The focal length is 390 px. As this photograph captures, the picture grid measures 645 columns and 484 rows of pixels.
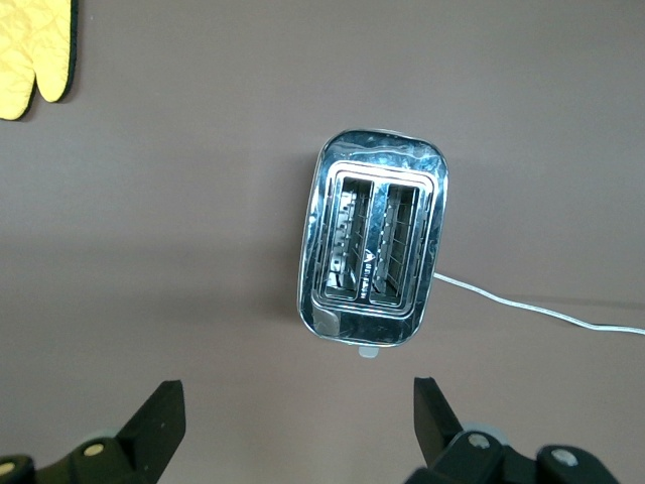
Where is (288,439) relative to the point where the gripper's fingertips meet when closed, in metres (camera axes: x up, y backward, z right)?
(-0.274, -0.499, -0.051)

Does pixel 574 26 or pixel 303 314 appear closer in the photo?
pixel 303 314

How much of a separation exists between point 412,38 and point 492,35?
0.404 feet

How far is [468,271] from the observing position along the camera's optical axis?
63.3 cm

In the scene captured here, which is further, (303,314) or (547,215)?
(547,215)

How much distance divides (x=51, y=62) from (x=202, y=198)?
0.967 feet

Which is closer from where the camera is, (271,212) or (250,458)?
(271,212)

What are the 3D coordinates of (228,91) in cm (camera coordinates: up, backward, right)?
(23.5, -60.0, -14.9)

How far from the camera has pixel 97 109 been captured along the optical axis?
1.967 feet

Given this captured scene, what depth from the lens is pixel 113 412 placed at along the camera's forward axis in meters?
0.653

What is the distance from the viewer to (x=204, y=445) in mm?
662

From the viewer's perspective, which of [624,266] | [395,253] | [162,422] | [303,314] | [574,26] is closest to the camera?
[162,422]

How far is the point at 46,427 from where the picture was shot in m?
0.654

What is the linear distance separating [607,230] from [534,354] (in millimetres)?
234

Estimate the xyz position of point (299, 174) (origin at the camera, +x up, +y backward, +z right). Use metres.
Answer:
(0.108, -0.614, -0.039)

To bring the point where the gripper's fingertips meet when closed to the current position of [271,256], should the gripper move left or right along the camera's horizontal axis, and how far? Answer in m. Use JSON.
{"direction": "left", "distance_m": 0.075}

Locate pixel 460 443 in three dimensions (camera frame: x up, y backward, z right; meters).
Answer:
(-0.054, -0.105, 0.037)

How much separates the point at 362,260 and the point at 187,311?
337 millimetres

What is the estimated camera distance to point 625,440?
668 mm

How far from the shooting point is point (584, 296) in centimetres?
63.9

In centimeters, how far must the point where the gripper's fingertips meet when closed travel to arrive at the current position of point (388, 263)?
38.7

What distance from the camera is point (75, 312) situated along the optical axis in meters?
0.632

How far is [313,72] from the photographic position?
597 mm

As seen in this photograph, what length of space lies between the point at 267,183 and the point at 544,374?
0.561 m

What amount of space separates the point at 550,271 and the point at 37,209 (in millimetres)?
832

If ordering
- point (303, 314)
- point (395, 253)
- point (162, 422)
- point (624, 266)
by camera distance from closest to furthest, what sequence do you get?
point (162, 422) < point (303, 314) < point (395, 253) < point (624, 266)

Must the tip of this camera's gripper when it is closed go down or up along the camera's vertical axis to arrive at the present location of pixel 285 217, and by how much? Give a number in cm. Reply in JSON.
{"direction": "up", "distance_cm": 10.1}
